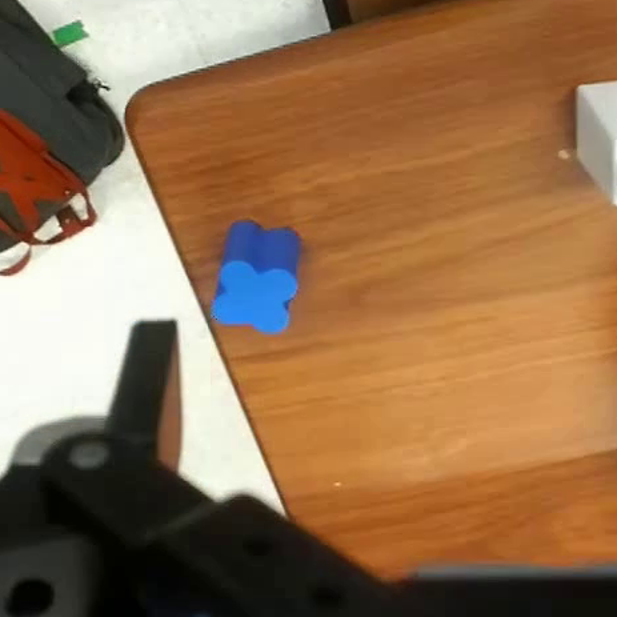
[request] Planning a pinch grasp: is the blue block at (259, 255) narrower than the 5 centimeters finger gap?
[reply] Yes
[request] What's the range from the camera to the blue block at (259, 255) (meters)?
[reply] It's roughly 0.455 meters from the lens.
